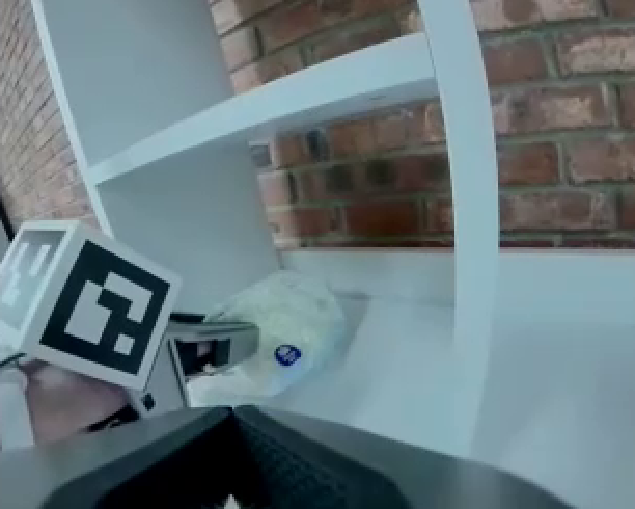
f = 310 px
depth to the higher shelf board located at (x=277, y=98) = 0.122 meters.
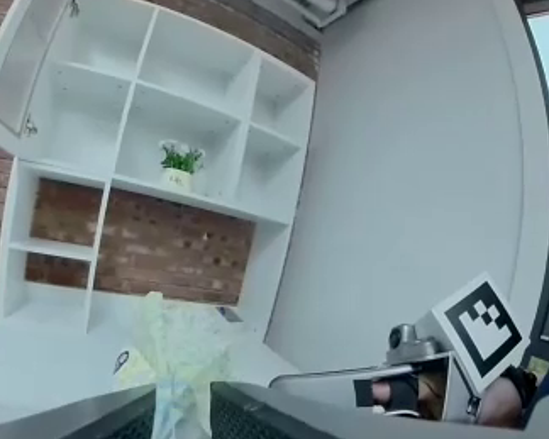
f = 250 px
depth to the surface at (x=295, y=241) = 1.491 meters.
